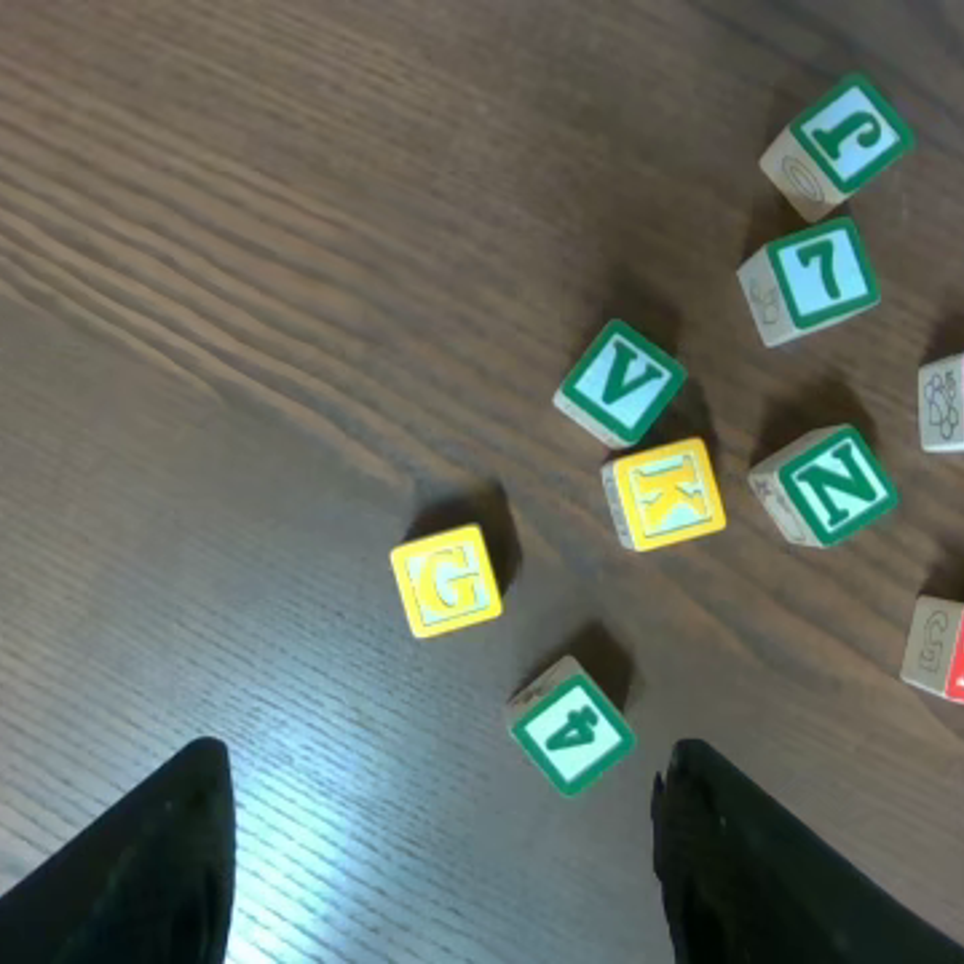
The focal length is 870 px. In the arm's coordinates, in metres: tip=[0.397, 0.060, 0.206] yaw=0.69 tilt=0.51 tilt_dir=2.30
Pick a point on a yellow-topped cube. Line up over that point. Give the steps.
Yellow-topped cube: pixel (445, 577)
Going straight down, the gripper lands at: (447, 617)
Offset right in the image ≈ 0.000 m
Offset up in the image ≈ 0.013 m
Image right, in the arm's axes = (cos(yaw), sin(yaw)) = (cos(0.69), sin(0.69)) = (0.771, 0.637)
Image up, in the arm's axes = (-sin(yaw), cos(yaw)) = (-0.637, 0.771)
Move = offset right × image right + offset up × image up = 0.000 × (0.771, 0.637) + 0.013 × (-0.637, 0.771) = (-0.008, 0.010) m
Goal = tip + move = (0.397, 0.060) + (-0.008, 0.010) = (0.389, 0.070) m
Length of the move = √((-0.008)² + 0.010²) = 0.013 m
Already lined up (within 0.02 m)? 0.013 < 0.02, so yes
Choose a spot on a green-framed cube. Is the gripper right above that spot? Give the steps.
Green-framed cube: pixel (625, 378)
Going straight down, the gripper lands at: (447, 617)
Offset right in the image ≈ 0.056 m
Offset up in the image ≈ 0.076 m
Image right, in the arm's axes = (cos(yaw), sin(yaw)) = (cos(0.69), sin(0.69)) = (0.771, 0.637)
Image up, in the arm's axes = (-sin(yaw), cos(yaw)) = (-0.637, 0.771)
Move = offset right × image right + offset up × image up = 0.056 × (0.771, 0.637) + 0.076 × (-0.637, 0.771) = (-0.005, 0.094) m
Goal = tip + move = (0.397, 0.060) + (-0.005, 0.094) = (0.392, 0.154) m
Length of the move = √((-0.005)² + 0.094²) = 0.094 m
Lined up (within 0.02 m)? 0.094 ≥ 0.02, so no
